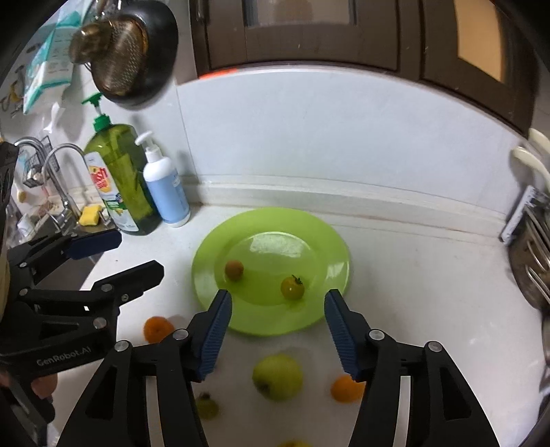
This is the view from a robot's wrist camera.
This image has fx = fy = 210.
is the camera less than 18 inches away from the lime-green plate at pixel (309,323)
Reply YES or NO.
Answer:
YES.
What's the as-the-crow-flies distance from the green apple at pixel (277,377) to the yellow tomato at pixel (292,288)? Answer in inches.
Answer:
4.3 inches.
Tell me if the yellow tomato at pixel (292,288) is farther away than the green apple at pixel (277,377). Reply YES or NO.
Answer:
YES.
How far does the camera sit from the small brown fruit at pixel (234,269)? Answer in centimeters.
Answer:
27.2 centimeters.
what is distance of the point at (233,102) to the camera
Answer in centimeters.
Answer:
27.9 centimeters.
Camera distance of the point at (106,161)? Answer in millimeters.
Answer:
245 millimeters.
